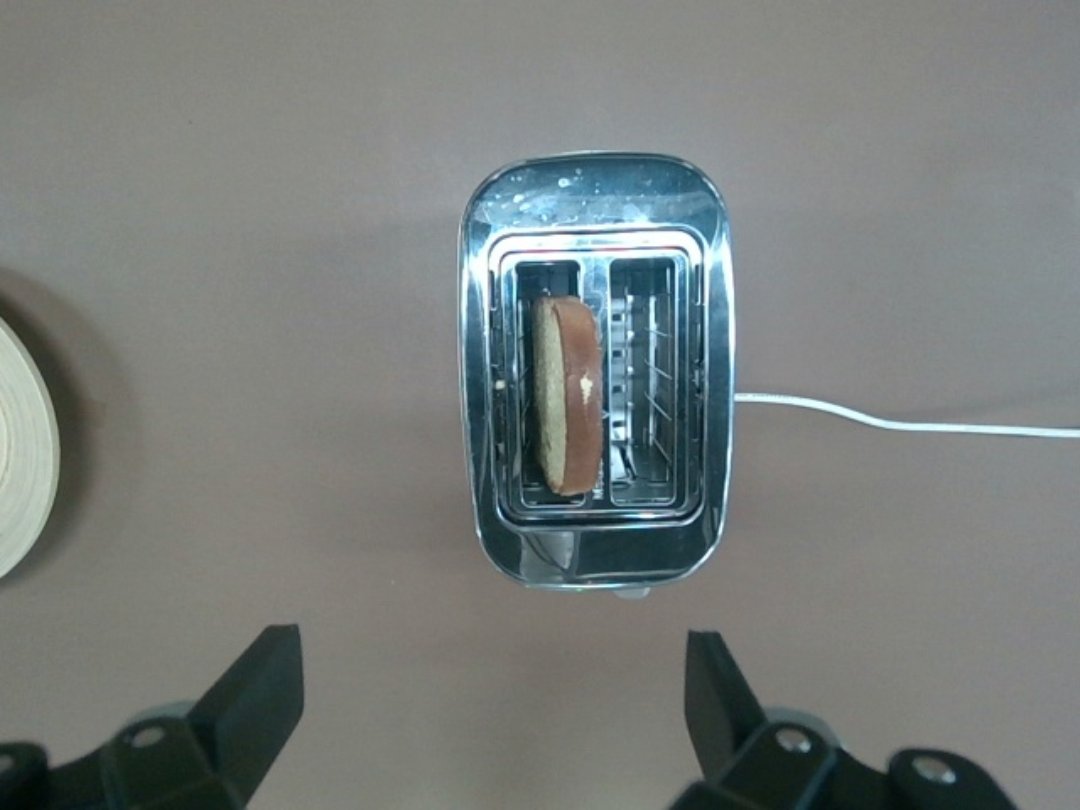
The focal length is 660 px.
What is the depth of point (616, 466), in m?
0.448
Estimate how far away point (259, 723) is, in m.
0.128
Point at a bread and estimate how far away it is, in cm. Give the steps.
Location: (569, 397)
Edges: (567, 296), (567, 495)
Size in pixels = 495 - 296 = 199 px
Physical size ~ 10.3 cm
Depth = focal length * physical size / size in pixels = 660 * 10.3 / 199 = 34.2 cm
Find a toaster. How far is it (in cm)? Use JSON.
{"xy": [599, 550], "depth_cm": 38.5}
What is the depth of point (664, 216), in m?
0.352
